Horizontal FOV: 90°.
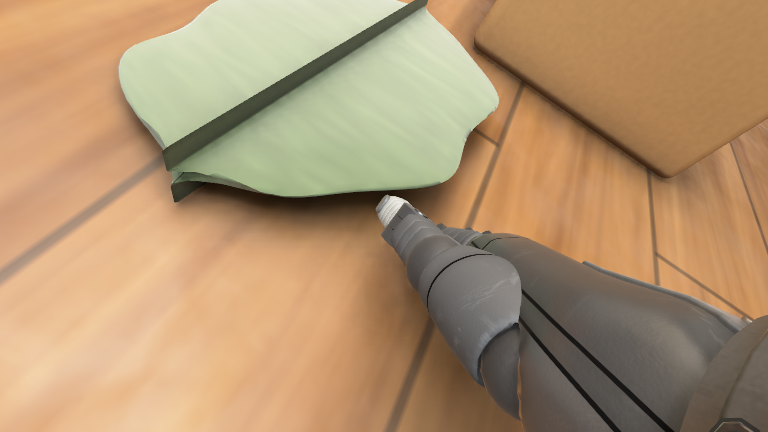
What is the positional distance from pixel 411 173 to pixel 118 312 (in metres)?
0.128

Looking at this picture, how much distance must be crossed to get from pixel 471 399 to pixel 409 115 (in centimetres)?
14.4

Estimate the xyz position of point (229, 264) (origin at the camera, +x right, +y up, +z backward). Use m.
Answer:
(-0.062, -0.020, -0.155)

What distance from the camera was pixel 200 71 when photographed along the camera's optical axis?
18.9 cm

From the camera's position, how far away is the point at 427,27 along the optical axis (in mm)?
284

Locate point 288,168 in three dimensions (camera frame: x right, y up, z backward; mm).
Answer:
(-41, 20, -165)

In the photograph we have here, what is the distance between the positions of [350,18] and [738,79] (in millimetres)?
280

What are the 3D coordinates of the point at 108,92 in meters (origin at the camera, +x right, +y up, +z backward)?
(-0.125, 0.056, -0.175)

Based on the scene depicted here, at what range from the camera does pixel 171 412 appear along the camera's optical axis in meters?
0.123

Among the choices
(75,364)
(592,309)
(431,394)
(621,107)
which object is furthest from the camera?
(621,107)

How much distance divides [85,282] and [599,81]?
0.357 m

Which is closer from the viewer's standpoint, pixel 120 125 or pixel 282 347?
pixel 282 347

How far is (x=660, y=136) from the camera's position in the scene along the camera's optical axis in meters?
0.323

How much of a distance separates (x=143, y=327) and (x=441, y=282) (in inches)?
4.21

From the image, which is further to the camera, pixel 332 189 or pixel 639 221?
pixel 639 221

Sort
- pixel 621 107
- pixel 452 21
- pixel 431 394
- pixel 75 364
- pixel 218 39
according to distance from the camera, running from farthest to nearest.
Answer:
pixel 452 21, pixel 621 107, pixel 218 39, pixel 431 394, pixel 75 364

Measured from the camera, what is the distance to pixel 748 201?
1.332 feet

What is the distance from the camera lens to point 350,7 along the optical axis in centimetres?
27.3

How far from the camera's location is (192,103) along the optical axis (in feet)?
0.567

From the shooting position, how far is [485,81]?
0.854ft

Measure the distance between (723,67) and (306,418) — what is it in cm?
35.2

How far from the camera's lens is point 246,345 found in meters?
0.142

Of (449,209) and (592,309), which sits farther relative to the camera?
(449,209)
